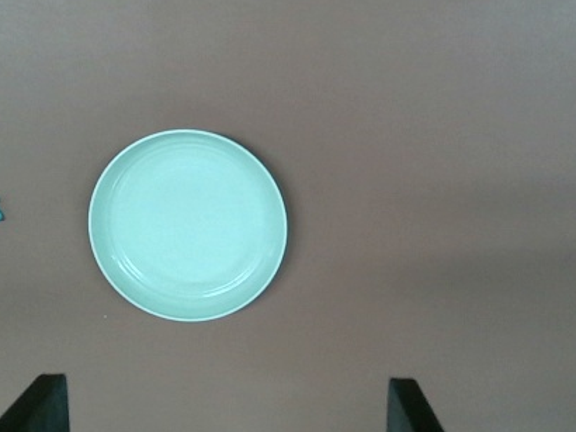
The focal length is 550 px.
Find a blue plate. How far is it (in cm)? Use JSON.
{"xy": [186, 217], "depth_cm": 56.2}
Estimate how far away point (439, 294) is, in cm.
57.8
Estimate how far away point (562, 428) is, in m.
0.61
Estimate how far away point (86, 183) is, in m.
0.56
